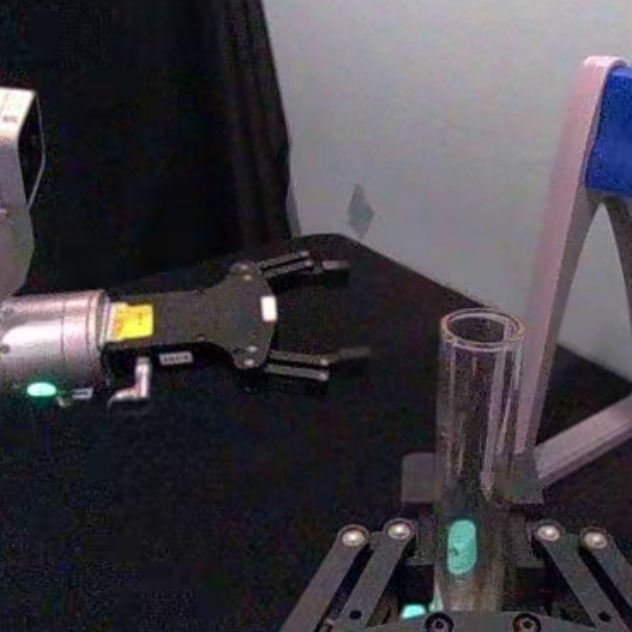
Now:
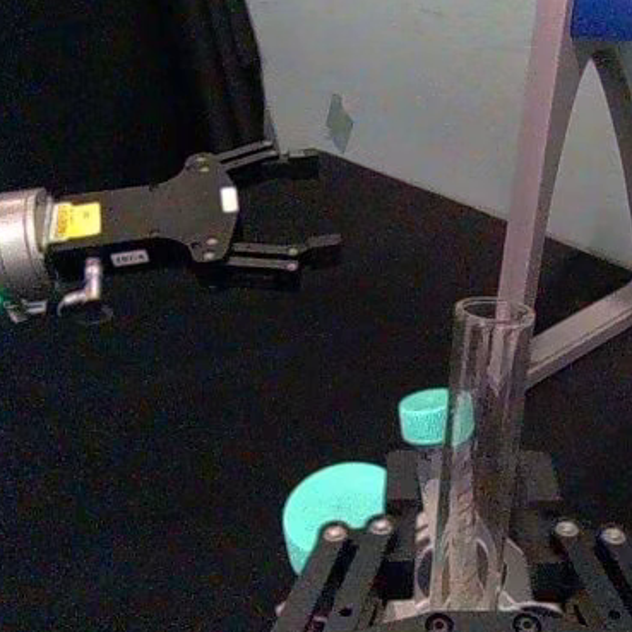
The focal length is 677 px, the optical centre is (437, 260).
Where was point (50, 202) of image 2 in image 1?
[108, 303]
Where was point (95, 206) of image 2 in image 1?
[148, 309]
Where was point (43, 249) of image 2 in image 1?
[101, 347]
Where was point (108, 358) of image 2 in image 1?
[135, 439]
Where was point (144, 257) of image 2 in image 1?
[189, 358]
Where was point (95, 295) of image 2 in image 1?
[143, 393]
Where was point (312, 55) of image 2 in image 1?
[340, 148]
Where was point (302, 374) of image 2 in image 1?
[318, 468]
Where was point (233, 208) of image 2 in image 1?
[272, 316]
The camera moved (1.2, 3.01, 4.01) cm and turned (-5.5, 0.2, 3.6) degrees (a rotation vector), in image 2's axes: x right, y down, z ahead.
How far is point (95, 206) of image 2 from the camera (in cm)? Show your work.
Same point in image 1: (148, 309)
Lens distortion: small
Without the rotation = (148, 309) rotated by (5.5, -0.2, -3.6) degrees = (148, 262)
Shift in y = 262 - 206 = 56 px
Pixels from centre = 262 - 260 = 2 px
Depth = (focal length * move down - pixels from centre * move ahead) / shift = (677 * 3.01 - 2 * 4.01) / 56 = (2037.77 - 8.02) / 56 = 2029.75 / 56 = 36.2 cm
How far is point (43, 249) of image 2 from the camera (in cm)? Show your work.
Same point in image 1: (101, 347)
Lens distortion: small
Without the rotation = (101, 347) rotated by (5.5, -0.2, -3.6) degrees = (105, 302)
Shift in x = 105 - 43 = 62 px
Pixels from centre = 105 - 437 = -332 px
Depth = (focal length * move right - pixels from centre * move ahead) / shift = (677 * 1.2 - (-332) * 4.01) / 62 = (812.4 - (-1331.32)) / 62 = 2143.72 / 62 = 34.6 cm
